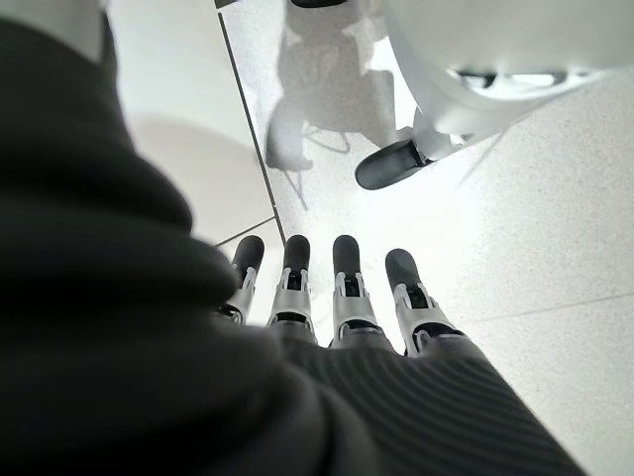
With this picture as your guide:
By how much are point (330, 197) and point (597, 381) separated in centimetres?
61.8

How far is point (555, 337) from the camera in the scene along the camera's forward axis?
0.544m

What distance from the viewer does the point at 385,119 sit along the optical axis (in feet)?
1.750

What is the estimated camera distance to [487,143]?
0.514 metres

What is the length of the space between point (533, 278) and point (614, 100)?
31.9 centimetres

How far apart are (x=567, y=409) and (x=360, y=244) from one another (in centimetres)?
51.5

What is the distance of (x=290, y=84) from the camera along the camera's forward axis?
1.804 feet

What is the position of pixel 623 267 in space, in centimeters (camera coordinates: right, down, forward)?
(58.1, 4.7, 50.0)

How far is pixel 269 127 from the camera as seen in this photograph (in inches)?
22.55

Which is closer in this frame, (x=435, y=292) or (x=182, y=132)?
(x=182, y=132)

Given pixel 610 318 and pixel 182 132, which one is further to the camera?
pixel 610 318

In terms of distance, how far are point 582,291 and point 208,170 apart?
0.672 m

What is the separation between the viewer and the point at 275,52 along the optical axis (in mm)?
541

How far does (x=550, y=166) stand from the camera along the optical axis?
0.499 metres

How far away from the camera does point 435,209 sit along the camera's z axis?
549 millimetres

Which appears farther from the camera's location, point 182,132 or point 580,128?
point 580,128

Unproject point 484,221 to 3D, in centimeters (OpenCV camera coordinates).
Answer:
(35.1, -3.5, 53.5)

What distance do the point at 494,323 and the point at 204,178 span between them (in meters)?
0.584

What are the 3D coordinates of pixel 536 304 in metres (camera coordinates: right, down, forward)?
(0.453, 0.119, 0.541)

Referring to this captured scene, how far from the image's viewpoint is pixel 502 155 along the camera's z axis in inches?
20.14

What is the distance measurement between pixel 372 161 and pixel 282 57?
0.255 metres
